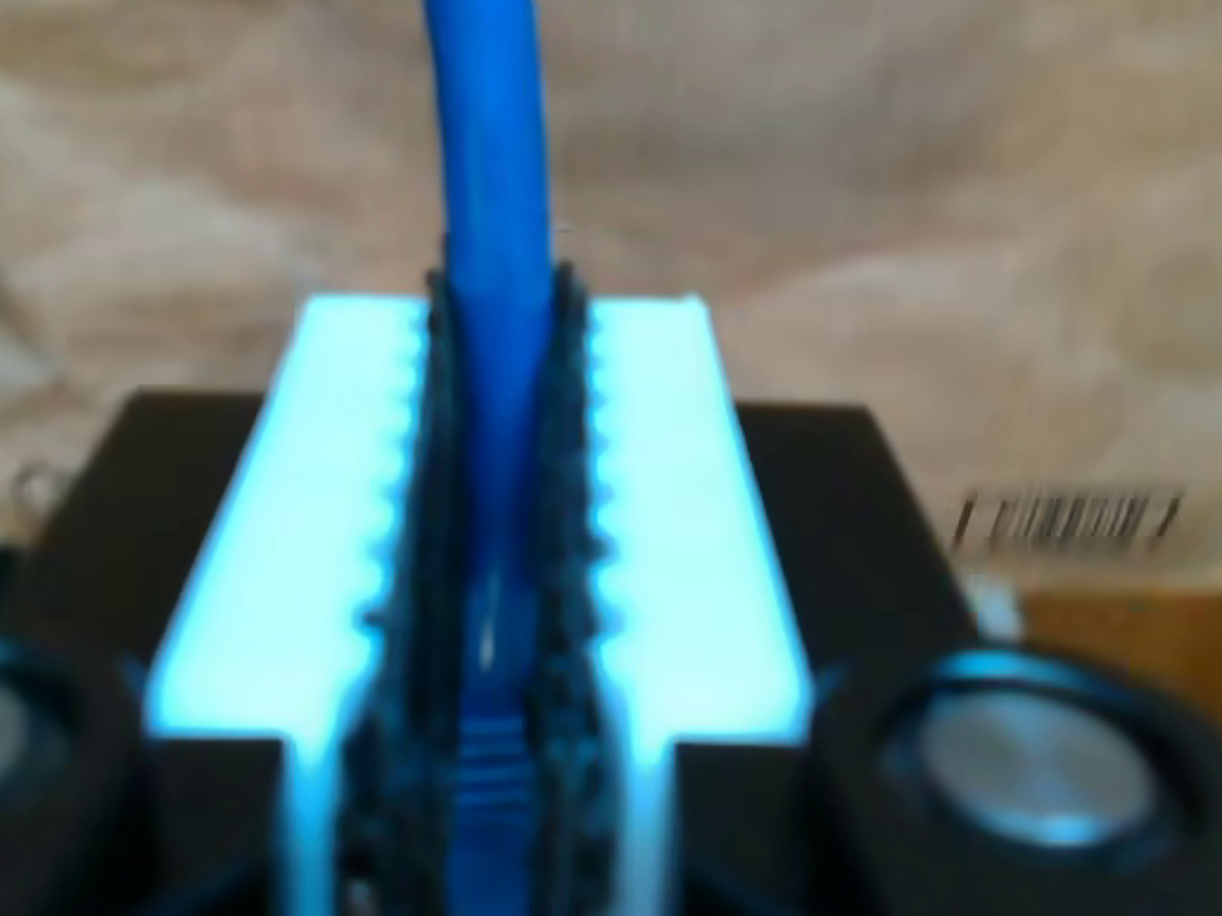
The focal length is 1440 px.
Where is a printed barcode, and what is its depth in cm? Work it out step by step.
Location: (1040, 523)
Edge pixels: (957, 522), (1173, 522)
Apparent span = 1173 - 957 = 216 px
True span ~ 8.6 cm
Depth = focal length * true span / apparent span = 1440 * 8.6 / 216 = 57.3 cm
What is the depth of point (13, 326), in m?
0.517
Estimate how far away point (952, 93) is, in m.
0.450
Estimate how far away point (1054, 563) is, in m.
0.609
